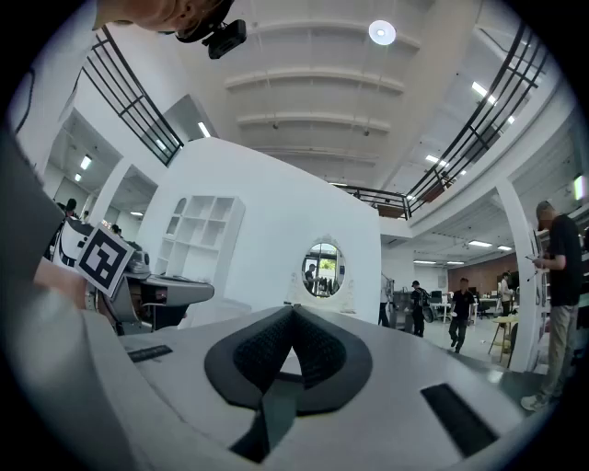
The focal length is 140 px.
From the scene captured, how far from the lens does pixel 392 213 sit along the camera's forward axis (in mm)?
3295

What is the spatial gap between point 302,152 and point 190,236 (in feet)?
16.735

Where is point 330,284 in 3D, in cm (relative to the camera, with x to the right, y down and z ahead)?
(36.1, 50.6, 133.6)

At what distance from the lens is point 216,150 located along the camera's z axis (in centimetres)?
217.3

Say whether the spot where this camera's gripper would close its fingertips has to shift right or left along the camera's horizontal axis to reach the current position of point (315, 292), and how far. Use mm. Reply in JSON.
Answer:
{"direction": "right", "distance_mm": 208}

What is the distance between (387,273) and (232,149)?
5.264 meters

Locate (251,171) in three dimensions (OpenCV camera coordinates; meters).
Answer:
(-0.637, -0.930, 1.899)

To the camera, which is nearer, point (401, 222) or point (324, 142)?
point (401, 222)

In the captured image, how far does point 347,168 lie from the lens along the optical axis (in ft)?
17.947

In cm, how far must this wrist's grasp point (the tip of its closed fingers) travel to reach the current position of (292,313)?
1.1

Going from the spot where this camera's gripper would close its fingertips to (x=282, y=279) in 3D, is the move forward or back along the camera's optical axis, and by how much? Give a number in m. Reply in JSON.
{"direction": "forward", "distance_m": 1.266}

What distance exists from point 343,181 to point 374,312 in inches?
227.09

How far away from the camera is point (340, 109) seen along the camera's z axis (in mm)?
3466

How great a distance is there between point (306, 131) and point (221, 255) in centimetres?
504.1

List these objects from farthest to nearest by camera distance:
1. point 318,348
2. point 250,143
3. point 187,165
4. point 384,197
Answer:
point 250,143
point 384,197
point 187,165
point 318,348

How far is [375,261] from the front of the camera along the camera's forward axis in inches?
54.28

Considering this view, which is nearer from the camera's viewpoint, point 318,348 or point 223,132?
point 318,348

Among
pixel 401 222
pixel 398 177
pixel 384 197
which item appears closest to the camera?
pixel 401 222

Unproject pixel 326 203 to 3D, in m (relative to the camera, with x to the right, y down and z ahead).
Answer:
(0.376, -0.372, 1.630)

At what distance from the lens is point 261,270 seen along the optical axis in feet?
4.647

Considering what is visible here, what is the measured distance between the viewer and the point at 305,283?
135.5 cm

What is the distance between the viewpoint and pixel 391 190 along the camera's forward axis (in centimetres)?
499.8

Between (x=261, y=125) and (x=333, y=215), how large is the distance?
4832 millimetres

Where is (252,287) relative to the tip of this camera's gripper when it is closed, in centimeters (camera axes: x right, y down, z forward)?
(-43.2, 49.6, 125.5)

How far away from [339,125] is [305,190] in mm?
4064

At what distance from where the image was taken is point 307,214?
1597 millimetres

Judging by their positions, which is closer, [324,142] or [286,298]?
[286,298]
